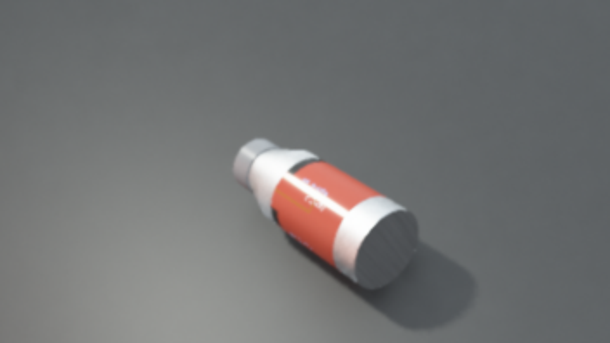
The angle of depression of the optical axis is 40°.
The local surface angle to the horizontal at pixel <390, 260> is 90°.
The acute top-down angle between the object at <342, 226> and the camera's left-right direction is 50°.
